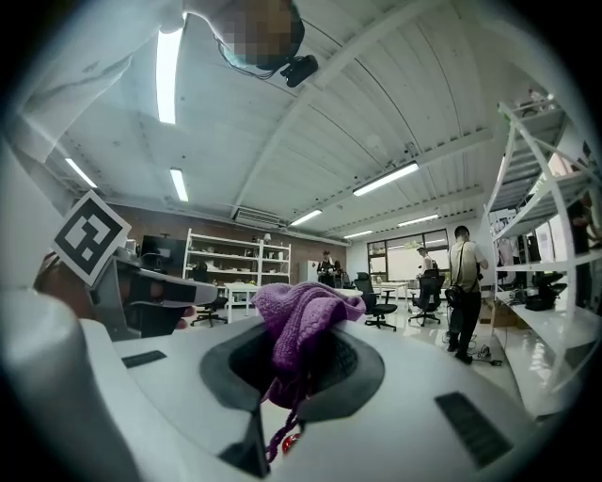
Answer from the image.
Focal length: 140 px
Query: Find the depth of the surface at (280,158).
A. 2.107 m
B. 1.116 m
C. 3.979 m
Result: A
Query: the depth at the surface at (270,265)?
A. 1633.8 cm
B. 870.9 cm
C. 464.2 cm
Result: C
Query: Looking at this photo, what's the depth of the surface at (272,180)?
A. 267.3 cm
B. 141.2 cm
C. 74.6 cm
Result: A
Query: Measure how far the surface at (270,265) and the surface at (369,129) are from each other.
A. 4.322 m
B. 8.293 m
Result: A
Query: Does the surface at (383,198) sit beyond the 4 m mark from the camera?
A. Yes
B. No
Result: B
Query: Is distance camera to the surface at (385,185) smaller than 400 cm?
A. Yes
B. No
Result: A
